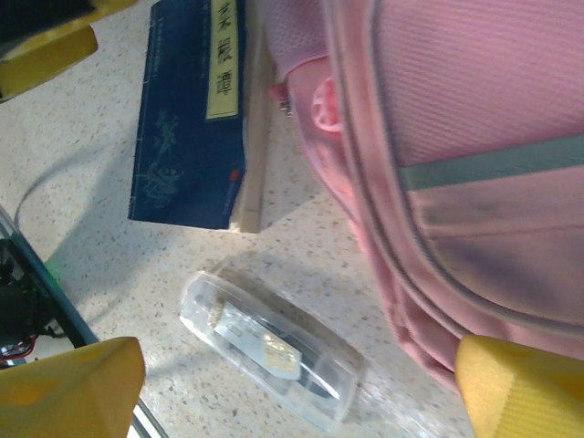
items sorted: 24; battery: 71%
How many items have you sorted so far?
24 items

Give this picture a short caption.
Tabletop with everyday items between yellow gripper fingers

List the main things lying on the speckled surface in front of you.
A pink bag, a blue book and a clear plastic case

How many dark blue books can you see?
One

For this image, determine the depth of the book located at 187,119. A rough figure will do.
27 centimetres

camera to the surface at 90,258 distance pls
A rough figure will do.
34 centimetres

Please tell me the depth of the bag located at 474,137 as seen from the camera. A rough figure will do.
12 centimetres

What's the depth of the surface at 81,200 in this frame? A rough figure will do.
35 centimetres

